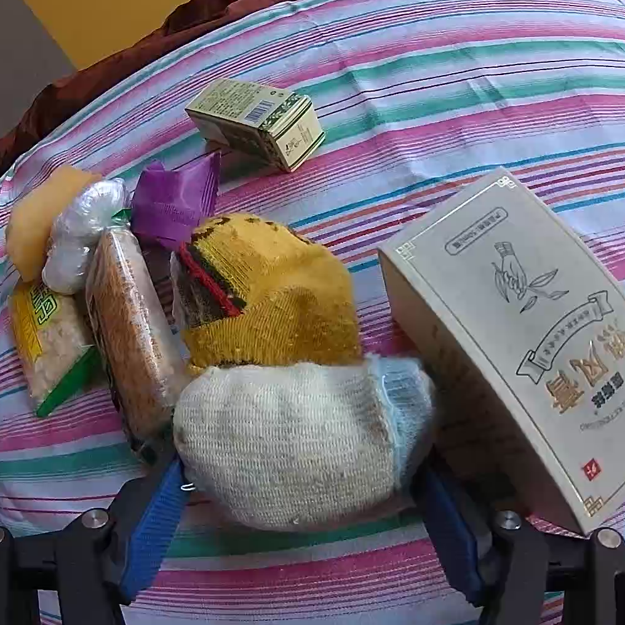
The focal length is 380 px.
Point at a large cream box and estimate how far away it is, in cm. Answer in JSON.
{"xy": [536, 342], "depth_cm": 7.8}
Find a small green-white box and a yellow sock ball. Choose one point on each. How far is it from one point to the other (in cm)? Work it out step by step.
Small green-white box: at (259, 121), depth ≈ 15.4 cm
Yellow sock ball: at (272, 293), depth ≈ 11.8 cm
Gap in the image plane ≈ 8.8 cm
Depth gap = 15.4 − 11.8 = 3.6 cm
Straight-line distance = √(gap in the image plane² + depth gap²) = √(8.8² + 3.6²) = 9.5 cm
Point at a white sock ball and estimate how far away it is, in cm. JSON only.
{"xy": [296, 429], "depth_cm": 9.3}
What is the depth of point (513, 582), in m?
0.05
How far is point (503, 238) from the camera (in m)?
0.09
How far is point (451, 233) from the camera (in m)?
0.09
